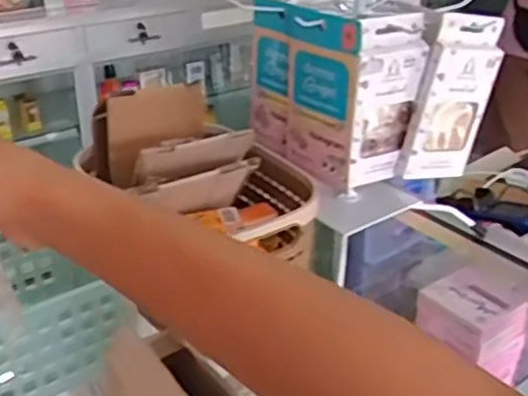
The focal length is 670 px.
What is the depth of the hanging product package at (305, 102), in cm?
58.8
